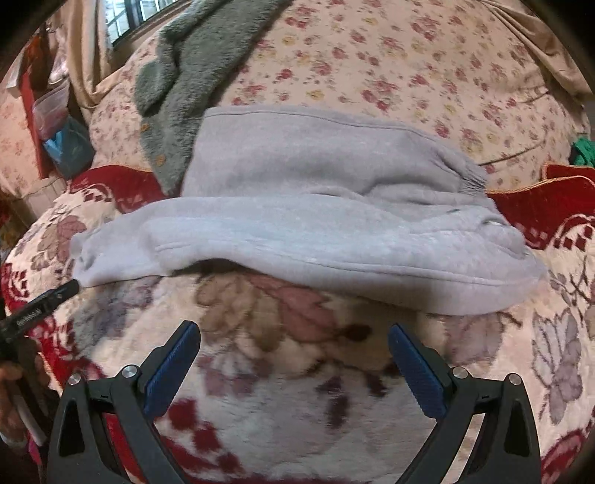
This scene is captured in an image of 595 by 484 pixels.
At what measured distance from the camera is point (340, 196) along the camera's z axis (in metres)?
0.293

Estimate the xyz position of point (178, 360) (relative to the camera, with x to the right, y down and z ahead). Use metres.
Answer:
(-0.049, 0.044, 0.081)

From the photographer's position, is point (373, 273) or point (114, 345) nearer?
point (373, 273)

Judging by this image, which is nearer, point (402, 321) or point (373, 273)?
point (373, 273)

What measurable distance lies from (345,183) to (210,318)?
0.240m

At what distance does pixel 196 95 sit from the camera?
339 mm

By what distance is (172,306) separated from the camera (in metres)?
0.215

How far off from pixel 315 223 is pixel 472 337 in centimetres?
18.8

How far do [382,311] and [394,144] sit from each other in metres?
0.243

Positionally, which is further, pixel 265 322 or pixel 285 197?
pixel 285 197

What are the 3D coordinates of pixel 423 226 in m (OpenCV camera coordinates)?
(0.106, -0.025, 0.165)

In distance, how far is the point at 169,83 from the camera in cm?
33.8

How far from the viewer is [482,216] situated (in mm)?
154

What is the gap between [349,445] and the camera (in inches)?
4.48

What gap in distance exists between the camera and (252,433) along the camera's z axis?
12.7cm

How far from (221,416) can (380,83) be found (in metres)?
0.505

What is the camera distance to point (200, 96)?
1.148 feet

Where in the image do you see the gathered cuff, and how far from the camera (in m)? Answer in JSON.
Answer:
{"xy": [468, 178], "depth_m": 0.273}

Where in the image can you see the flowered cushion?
(409, 67)
